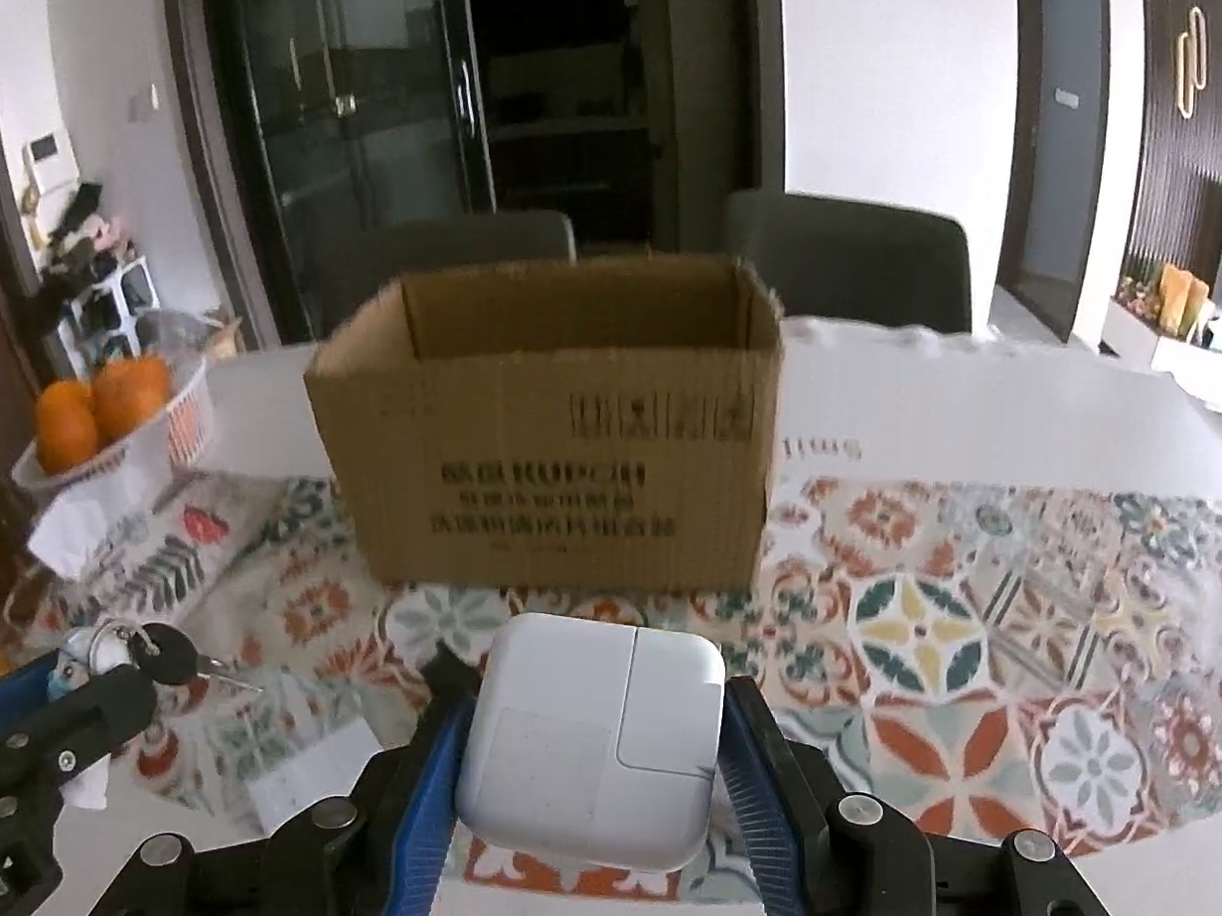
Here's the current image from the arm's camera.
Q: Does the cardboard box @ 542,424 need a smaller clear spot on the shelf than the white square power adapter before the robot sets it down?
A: no
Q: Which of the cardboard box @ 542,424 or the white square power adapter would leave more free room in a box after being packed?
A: the white square power adapter
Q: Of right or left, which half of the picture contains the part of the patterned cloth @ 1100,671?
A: right
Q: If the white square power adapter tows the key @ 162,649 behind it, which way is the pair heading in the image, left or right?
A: right
